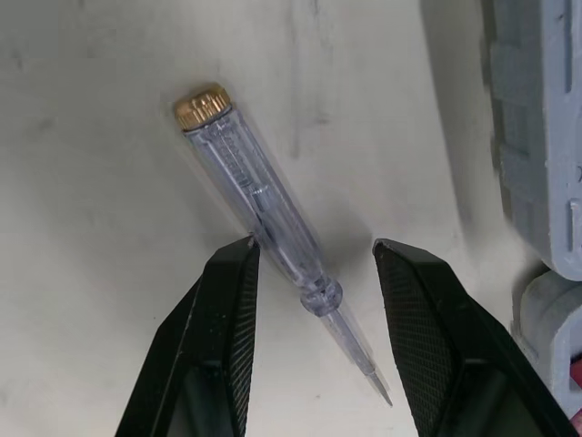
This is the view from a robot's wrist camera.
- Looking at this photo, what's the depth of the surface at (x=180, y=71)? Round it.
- 8cm
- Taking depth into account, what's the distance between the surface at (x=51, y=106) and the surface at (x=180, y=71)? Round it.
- 3cm
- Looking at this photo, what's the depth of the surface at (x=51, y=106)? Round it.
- 8cm
